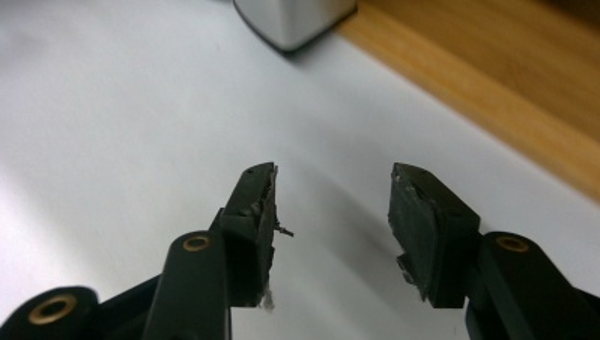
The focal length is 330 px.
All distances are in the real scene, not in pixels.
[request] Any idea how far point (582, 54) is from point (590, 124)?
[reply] ~0.039 meters
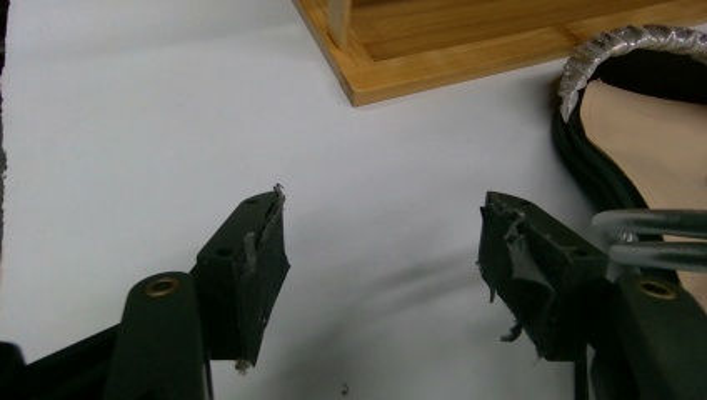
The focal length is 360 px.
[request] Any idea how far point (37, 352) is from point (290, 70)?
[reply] ~0.167 meters
